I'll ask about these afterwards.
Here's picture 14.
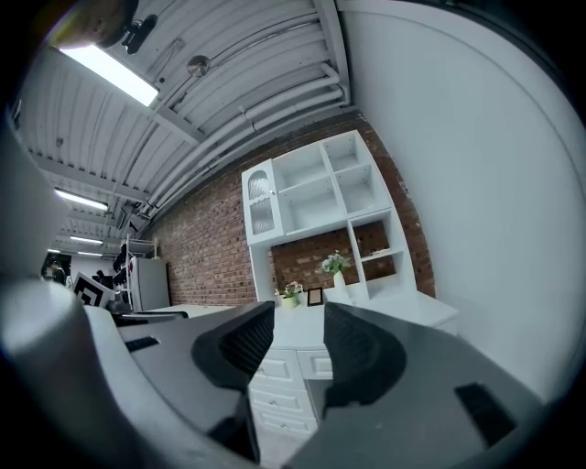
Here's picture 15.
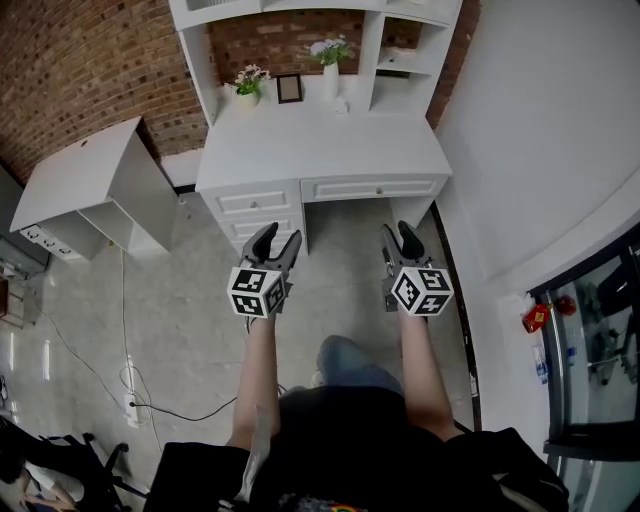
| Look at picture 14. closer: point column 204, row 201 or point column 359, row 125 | Point column 359, row 125. |
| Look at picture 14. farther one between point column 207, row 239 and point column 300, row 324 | Point column 207, row 239. |
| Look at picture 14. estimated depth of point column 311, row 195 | 1079 mm. |
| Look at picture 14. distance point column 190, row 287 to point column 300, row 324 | 1778 mm. |
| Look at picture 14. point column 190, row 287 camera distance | 1567 mm. |
